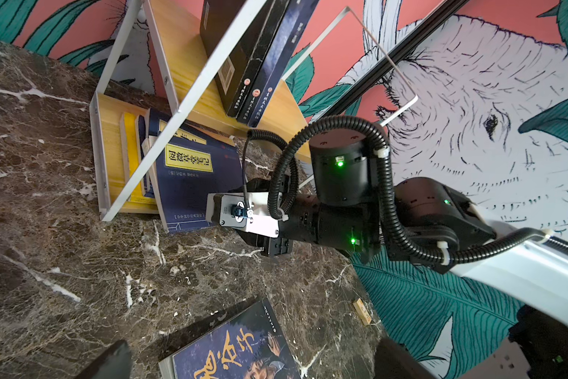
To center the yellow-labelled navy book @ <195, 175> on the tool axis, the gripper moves 7.9 cm to the left and 4.0 cm down.
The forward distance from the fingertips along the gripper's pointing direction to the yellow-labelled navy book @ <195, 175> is 30.2 cm.
